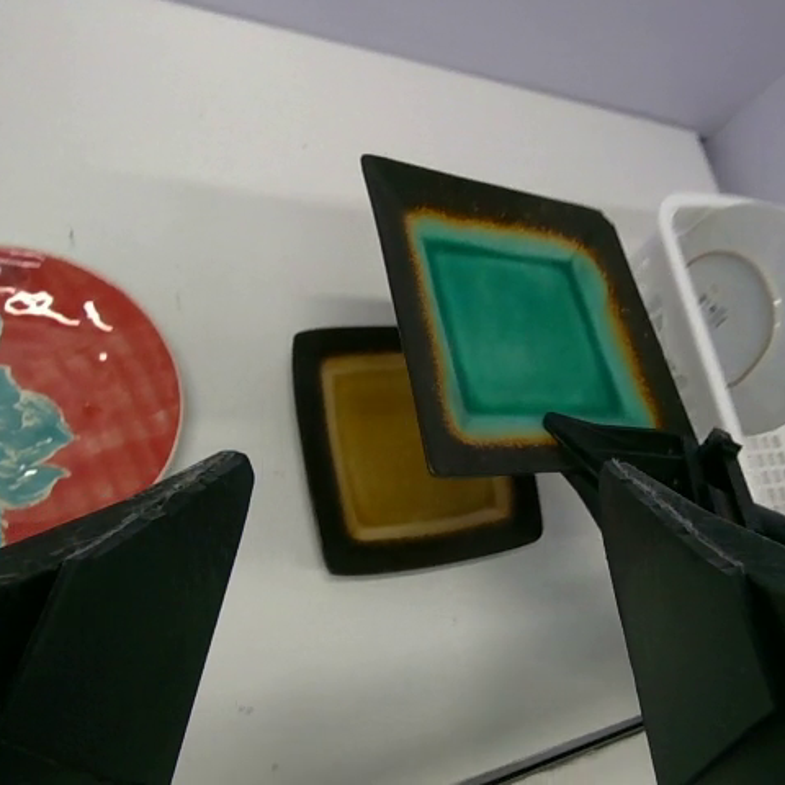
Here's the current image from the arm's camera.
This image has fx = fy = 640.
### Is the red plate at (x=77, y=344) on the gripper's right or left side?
left

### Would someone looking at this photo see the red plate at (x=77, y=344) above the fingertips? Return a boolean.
true

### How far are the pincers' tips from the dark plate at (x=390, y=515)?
355 mm

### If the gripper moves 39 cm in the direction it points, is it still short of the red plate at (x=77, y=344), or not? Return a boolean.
false

